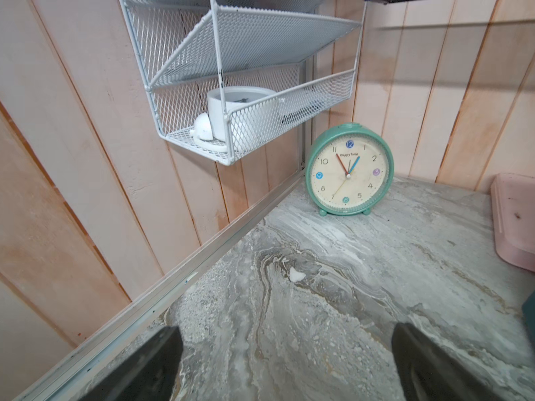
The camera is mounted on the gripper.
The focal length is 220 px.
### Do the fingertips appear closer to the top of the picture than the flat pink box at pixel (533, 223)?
No.

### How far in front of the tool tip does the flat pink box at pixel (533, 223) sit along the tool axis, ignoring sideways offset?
171 mm.

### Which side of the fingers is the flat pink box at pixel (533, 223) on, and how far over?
Around 300 mm right.

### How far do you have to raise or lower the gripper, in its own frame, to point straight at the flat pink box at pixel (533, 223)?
Move 53 mm down.

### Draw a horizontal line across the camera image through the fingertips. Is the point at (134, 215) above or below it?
The point at (134, 215) appears above the fingertips in the camera image.

